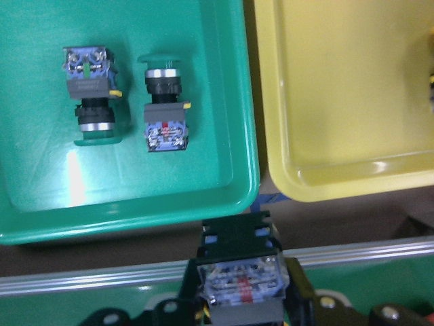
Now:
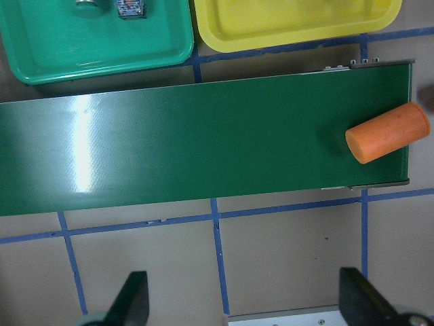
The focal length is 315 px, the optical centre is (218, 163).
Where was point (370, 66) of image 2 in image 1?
out of view
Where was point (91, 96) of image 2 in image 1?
out of view
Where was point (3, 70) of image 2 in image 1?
out of view
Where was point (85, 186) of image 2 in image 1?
out of view
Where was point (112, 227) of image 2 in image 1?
out of view
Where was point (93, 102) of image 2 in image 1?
out of view
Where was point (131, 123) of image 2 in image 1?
out of view
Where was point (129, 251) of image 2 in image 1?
out of view
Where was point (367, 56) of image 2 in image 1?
out of view
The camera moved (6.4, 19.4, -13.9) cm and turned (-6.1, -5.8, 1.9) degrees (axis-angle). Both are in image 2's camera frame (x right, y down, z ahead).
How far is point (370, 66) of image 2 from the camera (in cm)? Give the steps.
Same point in image 1: out of view, so can't triangulate
Depth by eye ~ 37.9 cm
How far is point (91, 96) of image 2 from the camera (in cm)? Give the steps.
Same point in image 1: out of view, so can't triangulate
Depth by eye ~ 39.0 cm
